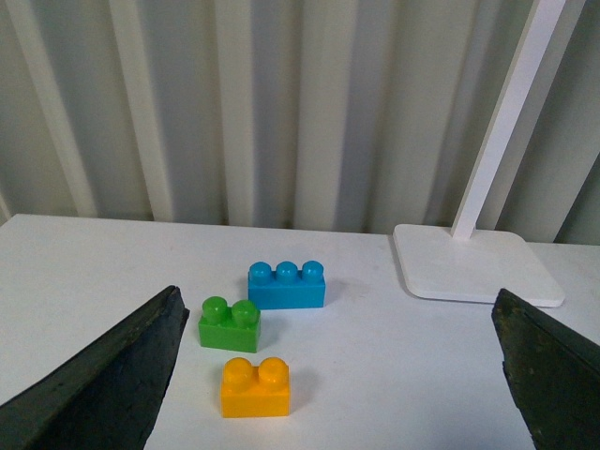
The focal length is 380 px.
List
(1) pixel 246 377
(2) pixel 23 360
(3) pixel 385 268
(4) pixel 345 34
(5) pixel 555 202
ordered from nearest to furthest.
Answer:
(1) pixel 246 377 → (2) pixel 23 360 → (4) pixel 345 34 → (3) pixel 385 268 → (5) pixel 555 202

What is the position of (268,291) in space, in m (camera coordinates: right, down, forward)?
(-0.037, 0.074, 0.461)

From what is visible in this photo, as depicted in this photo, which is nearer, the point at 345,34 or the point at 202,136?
the point at 345,34

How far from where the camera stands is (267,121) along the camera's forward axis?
61.3cm

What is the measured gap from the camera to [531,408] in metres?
0.08

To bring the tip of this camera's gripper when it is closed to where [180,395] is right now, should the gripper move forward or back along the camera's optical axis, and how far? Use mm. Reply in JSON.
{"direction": "forward", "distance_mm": 273}

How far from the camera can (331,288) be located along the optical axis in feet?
1.73

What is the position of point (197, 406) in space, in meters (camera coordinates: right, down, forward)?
(-0.100, 0.173, 0.366)

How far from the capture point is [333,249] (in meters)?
0.61

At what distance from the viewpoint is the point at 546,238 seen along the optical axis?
676 millimetres

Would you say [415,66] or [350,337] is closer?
[350,337]

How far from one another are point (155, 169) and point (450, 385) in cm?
54.6

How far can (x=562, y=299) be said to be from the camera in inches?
20.28

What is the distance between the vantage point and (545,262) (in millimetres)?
621

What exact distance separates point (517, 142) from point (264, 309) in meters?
0.46

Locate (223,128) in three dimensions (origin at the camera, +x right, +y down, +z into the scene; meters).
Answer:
(-0.122, -0.165, 0.608)

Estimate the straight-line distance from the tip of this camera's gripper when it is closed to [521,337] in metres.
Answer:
0.04

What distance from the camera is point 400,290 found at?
53.4 centimetres

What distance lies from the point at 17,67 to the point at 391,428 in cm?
72.2

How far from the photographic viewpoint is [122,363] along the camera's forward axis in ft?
0.23

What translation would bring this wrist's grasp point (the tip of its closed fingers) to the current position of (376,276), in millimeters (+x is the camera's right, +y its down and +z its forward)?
(105, 49, 456)

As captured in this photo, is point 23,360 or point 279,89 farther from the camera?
point 279,89

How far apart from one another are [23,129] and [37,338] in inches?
15.58

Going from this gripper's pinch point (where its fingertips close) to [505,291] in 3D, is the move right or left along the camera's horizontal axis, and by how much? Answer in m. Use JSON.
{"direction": "right", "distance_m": 0.048}

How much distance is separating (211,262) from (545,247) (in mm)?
578

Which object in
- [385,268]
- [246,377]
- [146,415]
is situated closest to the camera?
[146,415]

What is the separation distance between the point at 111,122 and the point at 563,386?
27.57 inches
